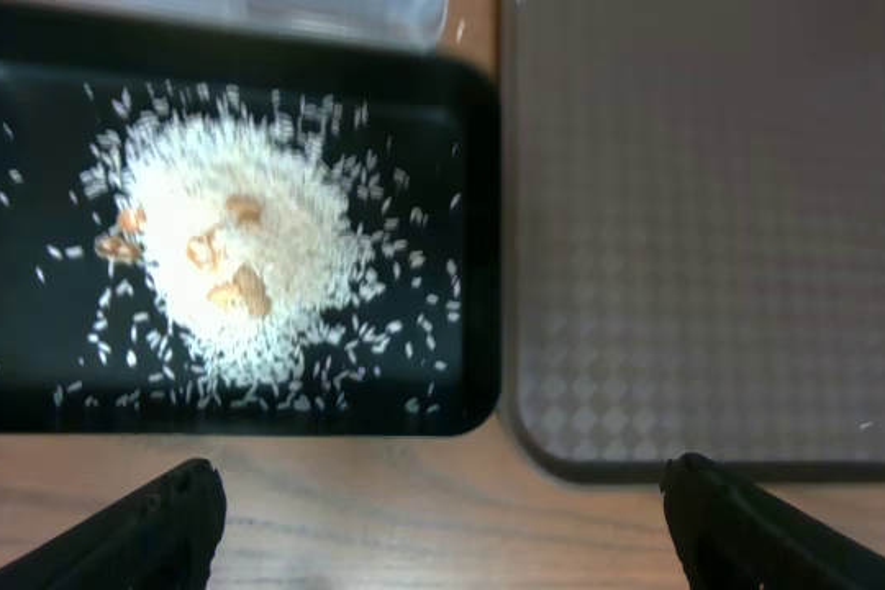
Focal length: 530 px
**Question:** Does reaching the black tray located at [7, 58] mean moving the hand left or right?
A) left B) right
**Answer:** A)

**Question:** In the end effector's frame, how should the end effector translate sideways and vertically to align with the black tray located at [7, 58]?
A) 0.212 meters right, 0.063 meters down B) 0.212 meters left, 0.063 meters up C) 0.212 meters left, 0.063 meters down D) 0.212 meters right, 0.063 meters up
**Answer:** B)

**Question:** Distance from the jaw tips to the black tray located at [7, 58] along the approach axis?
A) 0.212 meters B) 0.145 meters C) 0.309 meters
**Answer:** A)

